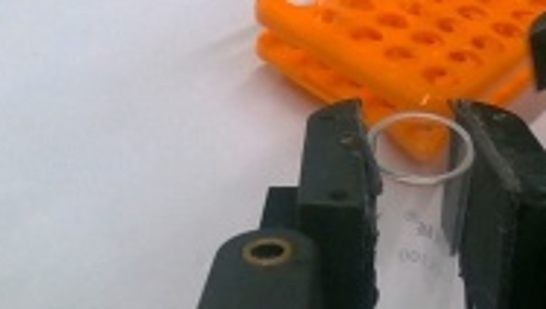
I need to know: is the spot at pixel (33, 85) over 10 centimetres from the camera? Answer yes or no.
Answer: Yes
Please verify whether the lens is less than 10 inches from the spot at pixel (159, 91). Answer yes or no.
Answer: No
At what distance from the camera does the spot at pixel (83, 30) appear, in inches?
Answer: About 14.9 inches from the camera.
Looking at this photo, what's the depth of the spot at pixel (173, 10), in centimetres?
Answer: It's about 40.3 centimetres away.
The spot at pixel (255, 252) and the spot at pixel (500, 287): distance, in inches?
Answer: About 1.3 inches apart.
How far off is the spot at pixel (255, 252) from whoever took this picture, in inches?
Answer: About 3.0 inches.
